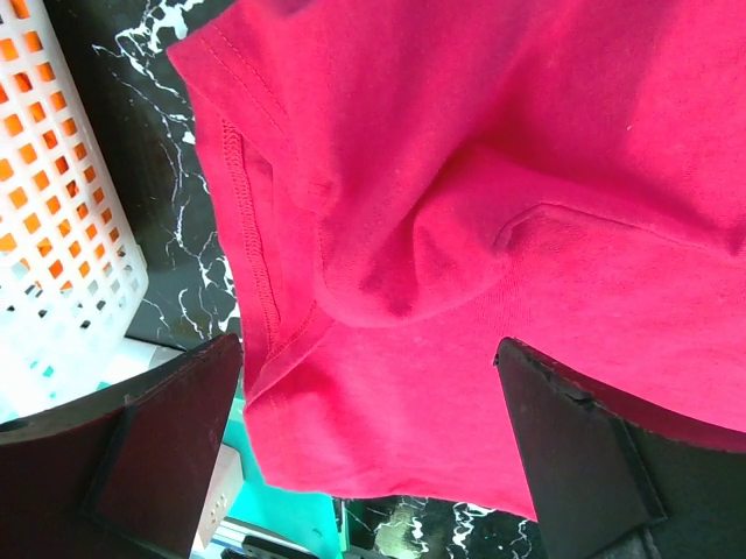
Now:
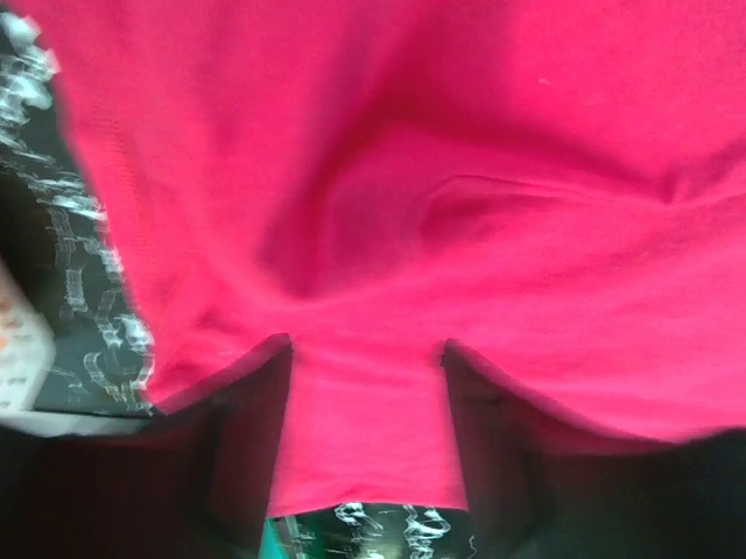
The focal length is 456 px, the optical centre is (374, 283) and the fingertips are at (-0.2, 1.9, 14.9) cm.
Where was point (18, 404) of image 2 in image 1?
[116, 329]
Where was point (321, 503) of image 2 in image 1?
[376, 492]
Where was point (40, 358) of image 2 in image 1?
[136, 287]
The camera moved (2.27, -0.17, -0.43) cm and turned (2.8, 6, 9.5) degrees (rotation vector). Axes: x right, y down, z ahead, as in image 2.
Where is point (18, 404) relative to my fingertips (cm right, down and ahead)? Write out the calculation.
In image 1: (116, 329)
Lens distortion: too large to triangulate
Depth ≈ 21.4 cm
Right of the camera ≈ -17.0 cm
Down from the camera ≈ 5.8 cm
Offset = (right, down, depth) - fingertips = (-17.0, 5.8, 21.4) - (-0.2, 1.9, 14.9) = (-16.8, 3.9, 6.5) cm
Would closing now pinch that exact spot? no
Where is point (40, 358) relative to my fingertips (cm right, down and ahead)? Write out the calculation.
In image 1: (136, 287)
Lens distortion: small, but the point shifts too little to triangulate reliably
Depth ≈ 23.1 cm
Right of the camera ≈ -17.2 cm
Down from the camera ≈ 3.8 cm
Offset = (right, down, depth) - fingertips = (-17.2, 3.8, 23.1) - (-0.2, 1.9, 14.9) = (-17.0, 1.9, 8.2) cm
Would closing now pinch that exact spot? no
